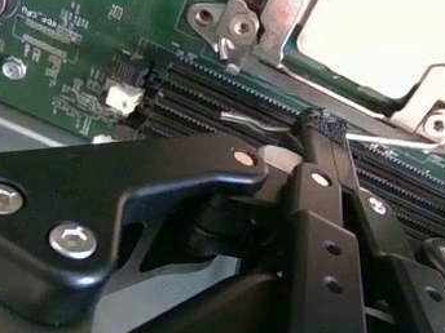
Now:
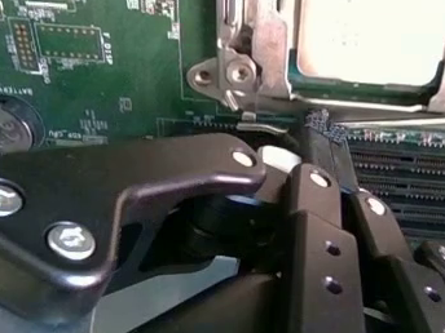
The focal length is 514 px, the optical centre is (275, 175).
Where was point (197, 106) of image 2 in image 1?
[185, 41]
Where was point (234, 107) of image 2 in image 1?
[223, 56]
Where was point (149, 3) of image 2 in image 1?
out of view
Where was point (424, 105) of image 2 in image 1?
[387, 116]
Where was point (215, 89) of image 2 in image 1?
[210, 32]
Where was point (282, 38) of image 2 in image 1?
[295, 11]
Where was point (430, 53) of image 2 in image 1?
[409, 74]
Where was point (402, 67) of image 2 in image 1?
[383, 77]
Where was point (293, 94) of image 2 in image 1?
[280, 64]
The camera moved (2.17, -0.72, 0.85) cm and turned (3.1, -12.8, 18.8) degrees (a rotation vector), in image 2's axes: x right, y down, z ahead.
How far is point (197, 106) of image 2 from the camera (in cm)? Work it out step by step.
Match in image 1: (185, 41)
Lens distortion: small
Without the rotation = (185, 41) rotated by (-3.1, 12.8, -18.8) degrees = (267, 89)
Shift in x = 267 - 197 = 70 px
Pixels from centre = 267 - 275 = -8 px
Depth = (focal length × move right - pixels from centre × move ahead) / shift = (514 × 2.17 - (-8) × 0.85) / 70 = (1115.38 - (-6.8)) / 70 = 1122.18 / 70 = 16.0 cm
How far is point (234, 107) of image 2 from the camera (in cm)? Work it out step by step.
Match in image 1: (223, 56)
Lens distortion: small
Without the rotation = (223, 56) rotated by (-3.1, 12.8, -18.8) degrees = (306, 89)
Shift in x = 306 - 234 = 72 px
Pixels from centre = 306 - 275 = 31 px
Depth = (focal length × move right - pixels from centre × move ahead) / shift = (514 × 2.17 - 31 × 0.85) / 72 = (1115.38 - 26.35) / 72 = 1089.03 / 72 = 15.1 cm
